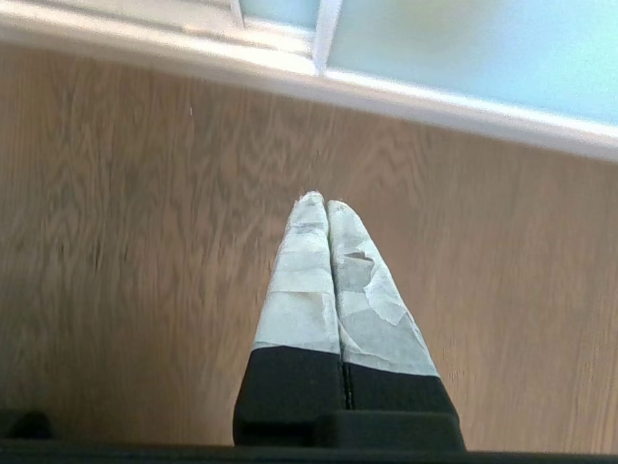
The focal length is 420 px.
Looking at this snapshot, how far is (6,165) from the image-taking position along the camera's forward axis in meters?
0.561

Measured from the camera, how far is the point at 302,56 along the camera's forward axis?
0.527m

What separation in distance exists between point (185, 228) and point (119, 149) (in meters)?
0.148

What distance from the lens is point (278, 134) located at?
597 millimetres

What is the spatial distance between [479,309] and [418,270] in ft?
0.362

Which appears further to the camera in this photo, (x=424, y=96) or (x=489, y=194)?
(x=489, y=194)

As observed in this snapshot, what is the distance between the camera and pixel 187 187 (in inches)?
23.01

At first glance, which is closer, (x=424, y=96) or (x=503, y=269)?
(x=424, y=96)

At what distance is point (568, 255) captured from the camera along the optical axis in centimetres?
64.0

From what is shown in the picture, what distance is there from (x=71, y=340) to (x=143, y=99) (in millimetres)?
362

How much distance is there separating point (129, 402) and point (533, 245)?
63.9 centimetres

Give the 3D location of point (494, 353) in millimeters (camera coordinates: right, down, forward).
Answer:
(276, 182, 629)

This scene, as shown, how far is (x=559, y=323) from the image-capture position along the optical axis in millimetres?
639

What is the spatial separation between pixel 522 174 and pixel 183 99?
51.3 centimetres

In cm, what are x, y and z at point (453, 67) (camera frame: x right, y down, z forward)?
(15.7, -18.0, 45.9)

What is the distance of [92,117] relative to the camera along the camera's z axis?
572mm

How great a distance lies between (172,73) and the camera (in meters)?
0.580

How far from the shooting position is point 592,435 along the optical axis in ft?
2.109

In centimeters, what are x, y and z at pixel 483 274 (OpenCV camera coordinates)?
(25.7, 6.3, 62.7)

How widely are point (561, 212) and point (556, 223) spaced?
0.018m
